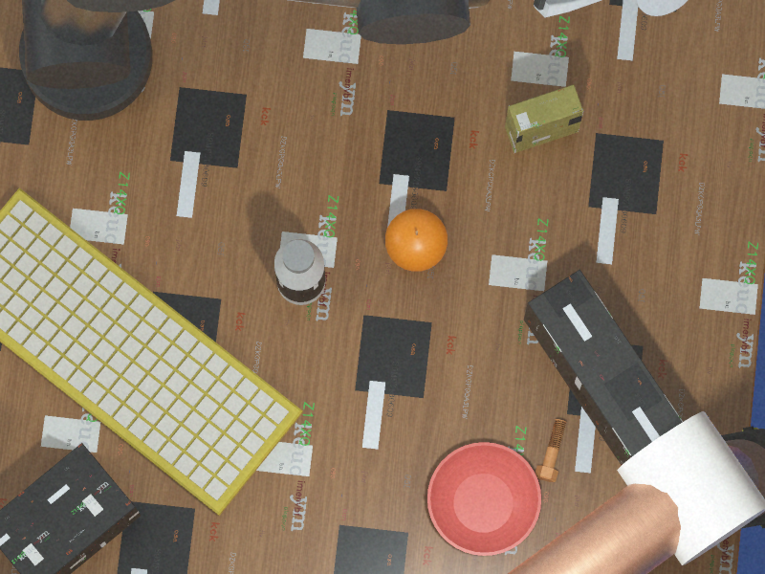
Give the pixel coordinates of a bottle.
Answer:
(299,272)

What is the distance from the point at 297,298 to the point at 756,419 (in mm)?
865

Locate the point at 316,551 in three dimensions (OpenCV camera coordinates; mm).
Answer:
(-64, 256, 3211)

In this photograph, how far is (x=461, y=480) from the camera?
3.219 m

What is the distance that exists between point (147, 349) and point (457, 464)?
1.059ft

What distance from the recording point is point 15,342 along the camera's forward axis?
3236mm

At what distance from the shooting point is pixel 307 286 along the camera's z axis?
3.171 metres

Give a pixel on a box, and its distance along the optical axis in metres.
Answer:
(543, 119), 3.203 metres

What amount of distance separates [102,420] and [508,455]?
1.298 feet

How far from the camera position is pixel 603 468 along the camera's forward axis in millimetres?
3227

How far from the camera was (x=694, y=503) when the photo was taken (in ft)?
9.423

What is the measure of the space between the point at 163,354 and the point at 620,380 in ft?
1.469

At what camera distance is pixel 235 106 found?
10.812 ft

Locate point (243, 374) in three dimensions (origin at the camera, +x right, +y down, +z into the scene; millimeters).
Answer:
(-136, 85, 3230)

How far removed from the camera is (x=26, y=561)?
313.9 cm

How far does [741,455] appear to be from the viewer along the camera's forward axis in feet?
9.711
